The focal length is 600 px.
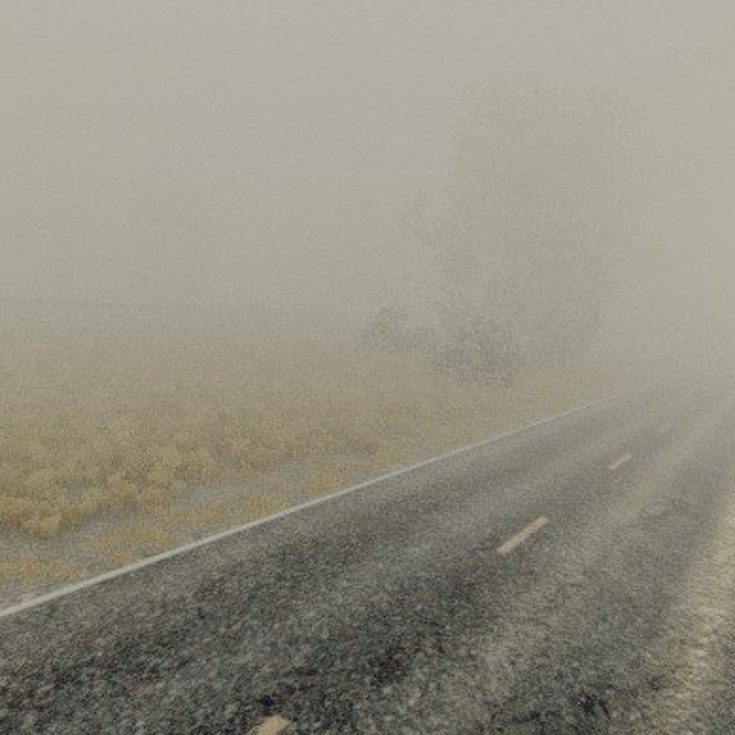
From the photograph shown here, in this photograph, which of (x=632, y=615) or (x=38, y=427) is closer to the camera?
(x=632, y=615)

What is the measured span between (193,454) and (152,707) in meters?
7.74

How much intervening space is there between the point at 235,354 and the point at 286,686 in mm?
25129

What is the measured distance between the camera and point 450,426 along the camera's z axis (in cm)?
1982

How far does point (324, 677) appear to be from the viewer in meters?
6.00

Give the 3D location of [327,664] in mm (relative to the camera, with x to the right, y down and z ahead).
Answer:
(-419, 3193, 6231)

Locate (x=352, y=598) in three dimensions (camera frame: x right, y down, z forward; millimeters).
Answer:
(-190, 3040, 7679)

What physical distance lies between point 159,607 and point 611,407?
77.6 ft

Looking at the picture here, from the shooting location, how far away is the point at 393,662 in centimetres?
638

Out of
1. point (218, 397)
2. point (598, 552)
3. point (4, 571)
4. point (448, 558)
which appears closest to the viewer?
point (4, 571)

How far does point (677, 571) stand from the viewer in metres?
9.70

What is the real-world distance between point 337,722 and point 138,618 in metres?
2.79

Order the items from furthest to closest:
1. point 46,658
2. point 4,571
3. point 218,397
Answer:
point 218,397 > point 4,571 > point 46,658

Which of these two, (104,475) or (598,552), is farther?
(104,475)

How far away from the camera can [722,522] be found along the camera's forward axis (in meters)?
12.5

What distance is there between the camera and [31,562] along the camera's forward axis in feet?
26.9

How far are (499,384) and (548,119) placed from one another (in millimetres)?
19995

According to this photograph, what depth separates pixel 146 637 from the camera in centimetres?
645

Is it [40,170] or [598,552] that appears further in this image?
[40,170]

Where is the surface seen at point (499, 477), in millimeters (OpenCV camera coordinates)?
(3109, 2619, 13915)

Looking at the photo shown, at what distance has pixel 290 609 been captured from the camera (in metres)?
7.26
